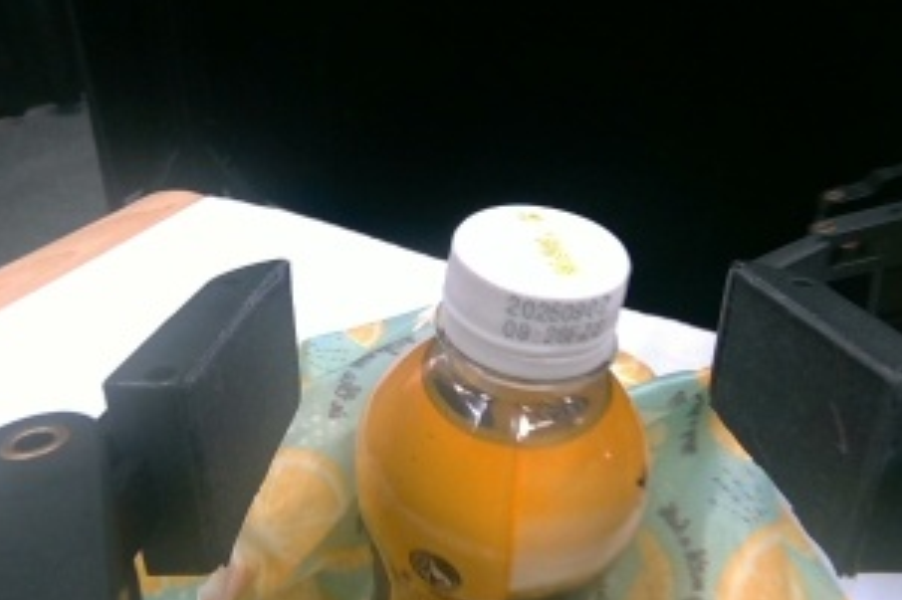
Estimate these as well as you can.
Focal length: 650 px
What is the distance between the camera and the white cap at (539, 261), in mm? 103 mm from the camera.
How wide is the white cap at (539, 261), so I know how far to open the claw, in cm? It measures about 2.8 cm.
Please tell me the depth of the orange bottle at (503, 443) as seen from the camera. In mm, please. Around 110 mm.
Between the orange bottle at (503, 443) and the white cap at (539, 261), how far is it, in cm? Just about 3.1 cm.
